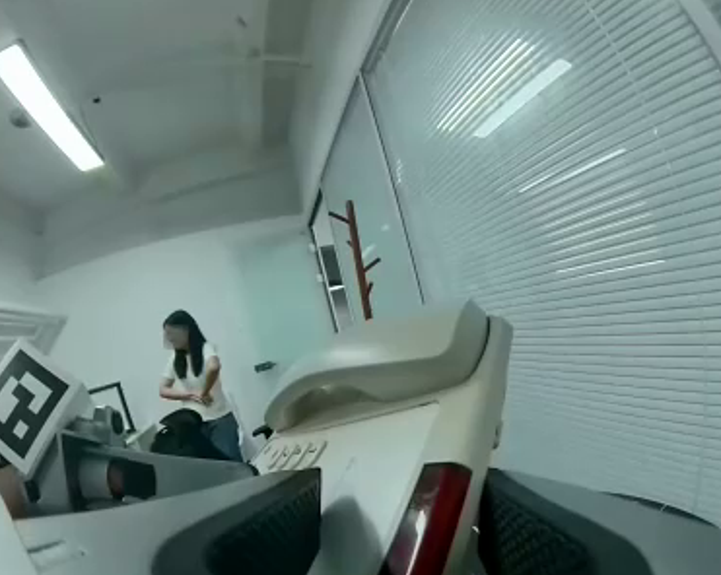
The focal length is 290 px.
1. How far does the spot at pixel (241, 364) lie from the point of view of this shot?
2838 millimetres
2. The spot at pixel (595, 439) or the spot at pixel (457, 202), farther from camera?
The spot at pixel (457, 202)
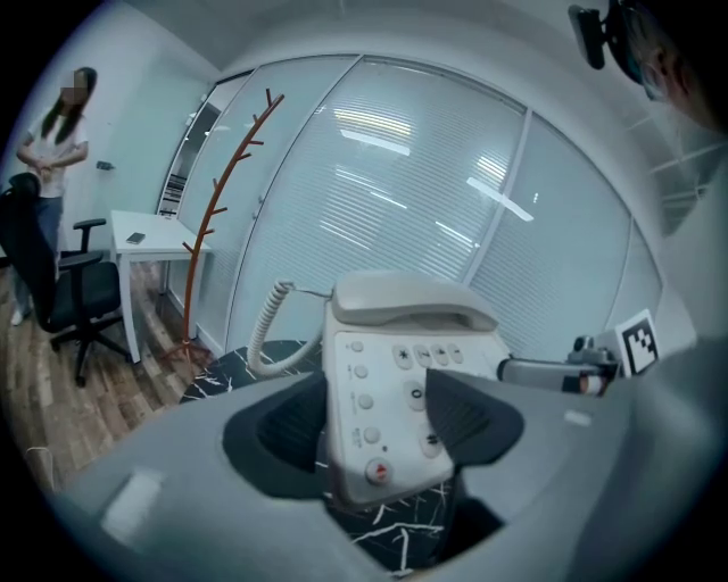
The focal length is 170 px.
3. How far does the desk telephone seen at (408, 301) lie from the point of view of this shot?
113 millimetres
4. The spot at pixel (466, 351) or the spot at pixel (215, 282), farther from camera?
The spot at pixel (215, 282)
